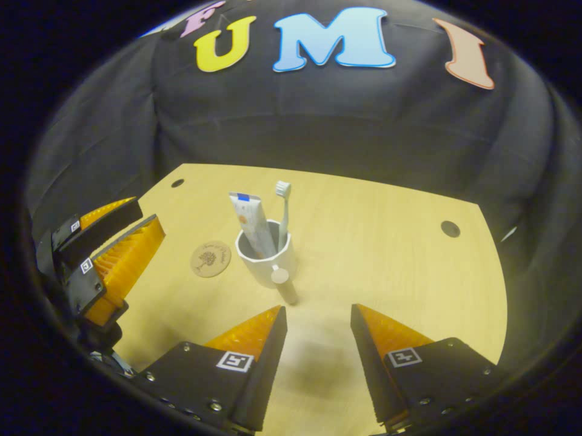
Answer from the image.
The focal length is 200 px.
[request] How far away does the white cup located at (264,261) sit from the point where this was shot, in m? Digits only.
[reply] 0.237
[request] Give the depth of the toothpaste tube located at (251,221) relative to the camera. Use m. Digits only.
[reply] 0.242
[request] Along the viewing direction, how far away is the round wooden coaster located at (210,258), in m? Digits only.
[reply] 0.371
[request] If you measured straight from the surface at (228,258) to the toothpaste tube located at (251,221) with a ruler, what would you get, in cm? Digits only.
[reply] 17.0
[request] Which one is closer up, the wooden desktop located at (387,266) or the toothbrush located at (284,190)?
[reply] toothbrush
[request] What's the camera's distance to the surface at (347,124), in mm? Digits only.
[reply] 451
